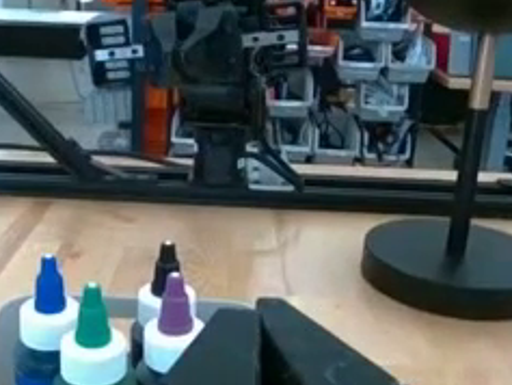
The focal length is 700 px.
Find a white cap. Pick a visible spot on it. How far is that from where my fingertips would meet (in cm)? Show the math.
Where the fingertips would meet: at (256, 322), depth ≈ 10.9 cm
White cap: at (89, 364), depth ≈ 28.2 cm
Forward = object depth − fingertip depth = 28.2 − 10.9 = 17.3 cm
Right of the fingertips ≈ -5.0 cm
Down from the fingertips ≈ 4.6 cm
Straight-line distance = √(forward² + right² + down²) = √(17.3² + (-5.0)² + 4.6²) = 18.6 cm
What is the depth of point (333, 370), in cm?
7.9
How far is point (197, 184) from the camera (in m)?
0.755
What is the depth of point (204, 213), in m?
0.733
